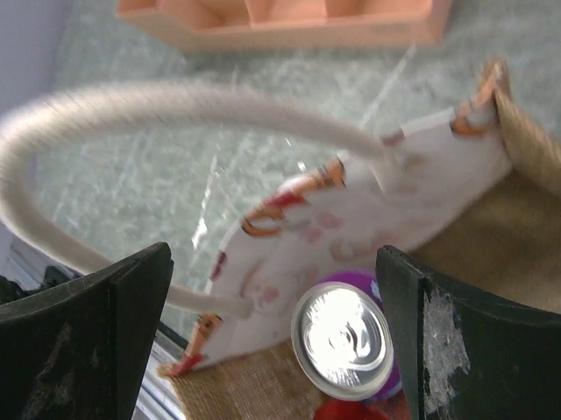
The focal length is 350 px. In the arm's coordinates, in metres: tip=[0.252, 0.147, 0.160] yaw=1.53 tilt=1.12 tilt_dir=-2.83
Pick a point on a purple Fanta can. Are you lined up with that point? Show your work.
Purple Fanta can: at (342, 340)
Spot straight below the gripper: (361, 247)
Offset right in the image ≈ 0.012 m (measured parallel to the ground, though from here the point appears left of the landing spot)
Offset up in the image ≈ -0.045 m
Image right, in the arm's axes = (cos(yaw), sin(yaw)) = (cos(1.53), sin(1.53)) = (0.041, 0.999)
Image up, in the arm's axes = (-sin(yaw), cos(yaw)) = (-0.999, 0.041)
Move = offset right * image right + offset up * image up = 0.012 * (0.041, 0.999) + (-0.045) * (-0.999, 0.041) = (0.045, 0.010) m
Goal = tip + move = (0.252, 0.147) + (0.045, 0.010) = (0.297, 0.157) m
Distance to move = sqrt(0.045^2 + 0.010^2) = 0.046 m
Lined up (within 0.02 m)? 0.046 >= 0.02, so no
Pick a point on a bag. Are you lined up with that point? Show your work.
Bag: at (433, 188)
Spot straight below the gripper: (361, 247)
Offset right in the image ≈ 0.052 m
Offset up in the image ≈ 0.029 m
Image right, in the arm's axes = (cos(yaw), sin(yaw)) = (cos(1.53), sin(1.53)) = (0.041, 0.999)
Image up, in the arm's axes = (-sin(yaw), cos(yaw)) = (-0.999, 0.041)
Move = offset right * image right + offset up * image up = 0.052 * (0.041, 0.999) + 0.029 * (-0.999, 0.041) = (-0.027, 0.053) m
Goal = tip + move = (0.252, 0.147) + (-0.027, 0.053) = (0.225, 0.200) m
Distance to move = sqrt((-0.027)^2 + 0.053^2) = 0.059 m
Lined up (within 0.02 m)? 0.059 >= 0.02, so no
